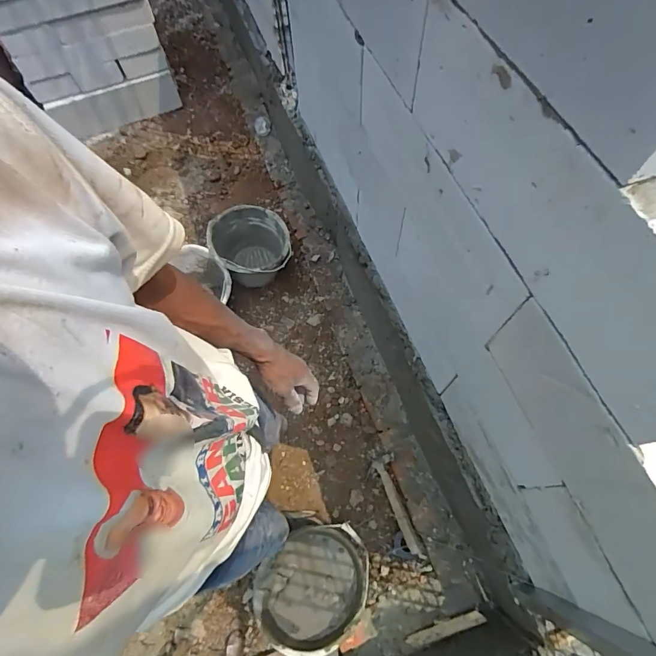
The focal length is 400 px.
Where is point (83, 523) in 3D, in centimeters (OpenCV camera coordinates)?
(-14.0, 11.2, 23.1)

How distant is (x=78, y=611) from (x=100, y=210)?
0.790 feet

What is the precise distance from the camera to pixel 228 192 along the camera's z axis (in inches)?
78.63

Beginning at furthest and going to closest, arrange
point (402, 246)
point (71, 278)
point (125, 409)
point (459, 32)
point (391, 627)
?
point (391, 627), point (402, 246), point (459, 32), point (125, 409), point (71, 278)

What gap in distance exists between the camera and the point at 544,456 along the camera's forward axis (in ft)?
2.244

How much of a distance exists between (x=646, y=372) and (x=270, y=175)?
1.888 m

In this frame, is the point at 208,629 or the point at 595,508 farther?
the point at 208,629

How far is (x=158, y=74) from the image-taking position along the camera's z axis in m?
2.172

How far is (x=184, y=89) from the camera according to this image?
2.459 metres

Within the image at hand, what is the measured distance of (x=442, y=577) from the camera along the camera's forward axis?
124.4 cm

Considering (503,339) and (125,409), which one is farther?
(503,339)

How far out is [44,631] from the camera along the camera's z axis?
0.696ft

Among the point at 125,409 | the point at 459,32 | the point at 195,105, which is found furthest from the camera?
the point at 195,105

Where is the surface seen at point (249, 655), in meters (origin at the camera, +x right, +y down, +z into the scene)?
(-0.234, 0.978, 1.207)

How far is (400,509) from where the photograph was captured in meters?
1.319

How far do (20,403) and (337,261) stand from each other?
1544mm

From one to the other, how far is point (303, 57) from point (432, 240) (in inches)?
43.90

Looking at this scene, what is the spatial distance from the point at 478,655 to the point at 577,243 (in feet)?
3.915

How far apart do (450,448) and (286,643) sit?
668 millimetres

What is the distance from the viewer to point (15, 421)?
0.188 meters

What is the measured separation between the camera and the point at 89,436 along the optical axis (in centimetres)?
23.7

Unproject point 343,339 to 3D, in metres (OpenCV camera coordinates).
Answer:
(0.060, 0.044, 1.588)

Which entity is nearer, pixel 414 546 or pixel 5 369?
pixel 5 369
